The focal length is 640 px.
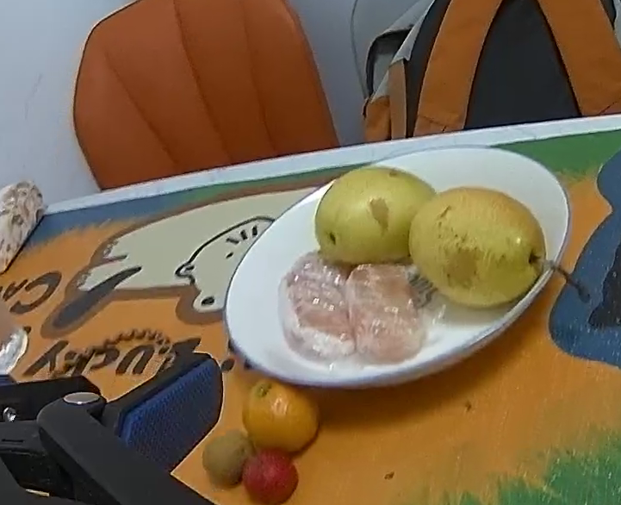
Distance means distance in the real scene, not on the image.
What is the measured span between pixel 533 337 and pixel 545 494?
9.6 centimetres

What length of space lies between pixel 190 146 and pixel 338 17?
14.71 inches

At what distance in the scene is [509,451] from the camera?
271 millimetres

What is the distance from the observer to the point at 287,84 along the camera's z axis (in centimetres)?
111.3

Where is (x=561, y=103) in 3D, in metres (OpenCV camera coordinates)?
(0.272, -0.163, 0.652)

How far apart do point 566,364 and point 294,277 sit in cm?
17.1

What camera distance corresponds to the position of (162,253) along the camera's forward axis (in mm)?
572

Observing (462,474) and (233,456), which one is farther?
(233,456)

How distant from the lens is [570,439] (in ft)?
0.854

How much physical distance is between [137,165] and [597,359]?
3.461 feet

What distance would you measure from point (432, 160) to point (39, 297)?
0.419 metres

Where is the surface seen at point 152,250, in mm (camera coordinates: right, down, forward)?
(-149, -1, 590)

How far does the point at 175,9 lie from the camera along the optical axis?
1.169 m

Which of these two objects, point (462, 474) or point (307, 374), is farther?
point (307, 374)

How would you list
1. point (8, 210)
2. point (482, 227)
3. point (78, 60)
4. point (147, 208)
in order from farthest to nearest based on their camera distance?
point (78, 60), point (8, 210), point (147, 208), point (482, 227)

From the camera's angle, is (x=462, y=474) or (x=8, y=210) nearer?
(x=462, y=474)

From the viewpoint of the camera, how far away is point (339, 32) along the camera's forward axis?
1156 millimetres

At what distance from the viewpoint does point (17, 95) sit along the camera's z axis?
1.061 m

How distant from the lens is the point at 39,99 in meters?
1.105

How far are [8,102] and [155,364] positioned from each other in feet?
2.692

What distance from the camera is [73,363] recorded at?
48.3 centimetres

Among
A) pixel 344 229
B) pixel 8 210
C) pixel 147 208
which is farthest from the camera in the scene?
pixel 8 210

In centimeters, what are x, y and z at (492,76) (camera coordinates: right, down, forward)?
(20.7, -20.4, 70.2)
